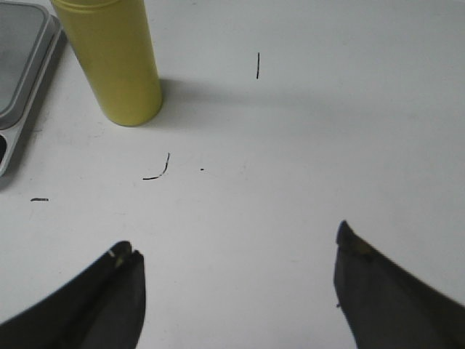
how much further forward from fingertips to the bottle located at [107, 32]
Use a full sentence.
Ignoring sideways offset, the bottle located at [107, 32] is ahead of the fingertips along the gripper's axis by 6.8 inches.

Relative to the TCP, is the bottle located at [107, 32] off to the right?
no

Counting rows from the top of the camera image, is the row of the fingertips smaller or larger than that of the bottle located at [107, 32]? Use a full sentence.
The row number is larger for the fingertips.

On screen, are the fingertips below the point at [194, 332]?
No.

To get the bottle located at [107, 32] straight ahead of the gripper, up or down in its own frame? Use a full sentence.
In gripper coordinates, pointing straight at the bottle located at [107, 32] requires the gripper to move up.

